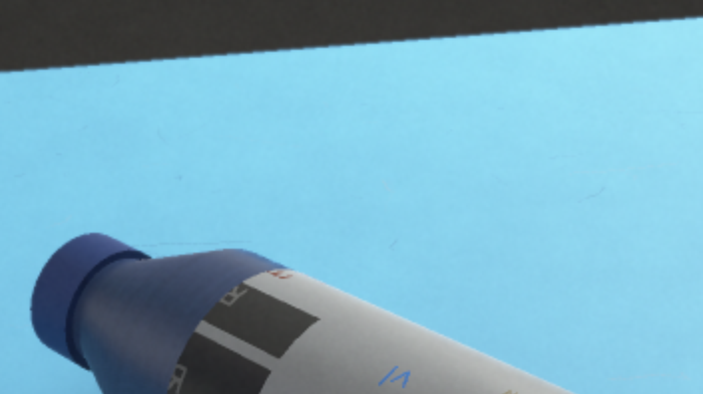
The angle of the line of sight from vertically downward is 66 deg.
